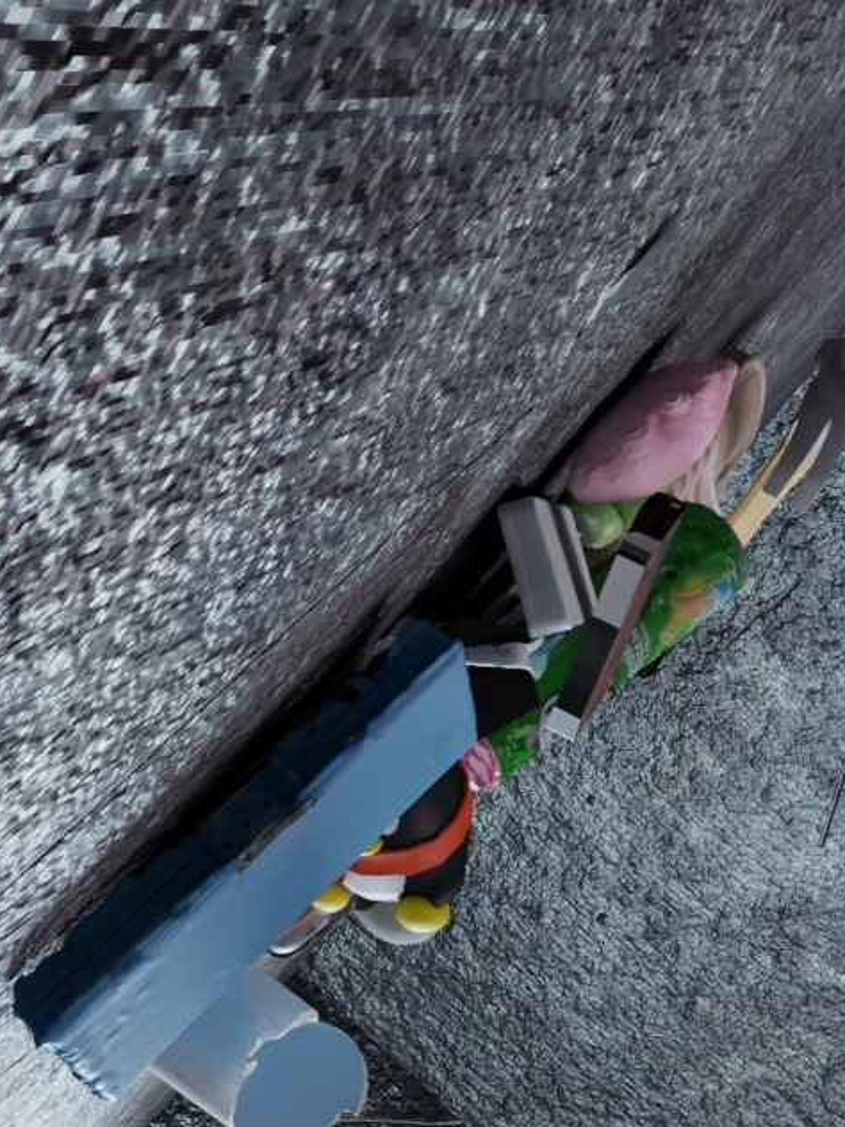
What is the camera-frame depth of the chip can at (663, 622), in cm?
99.0
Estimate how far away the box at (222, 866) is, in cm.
71.7
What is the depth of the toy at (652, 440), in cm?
82.6
